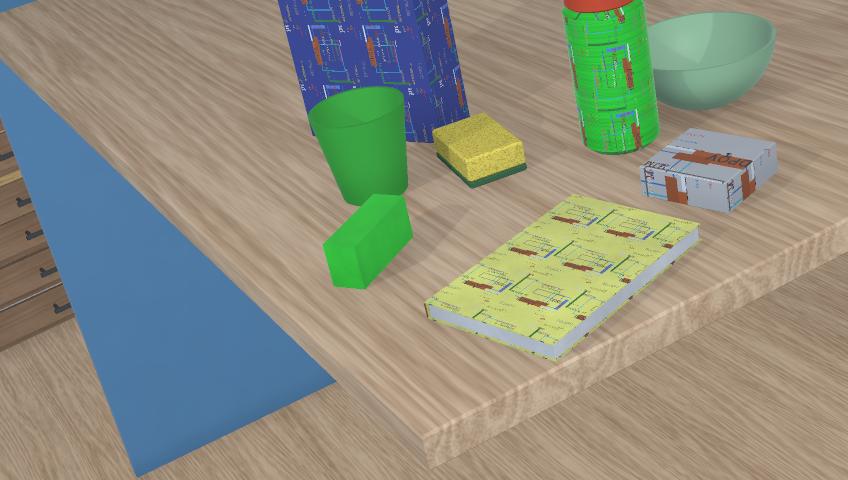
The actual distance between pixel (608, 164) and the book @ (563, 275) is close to 209 millimeters.
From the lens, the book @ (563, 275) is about 1016 millimeters away.
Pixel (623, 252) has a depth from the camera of 1028 millimeters.
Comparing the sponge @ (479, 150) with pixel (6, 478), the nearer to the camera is the sponge @ (479, 150).
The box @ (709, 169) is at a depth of 1089 millimeters.
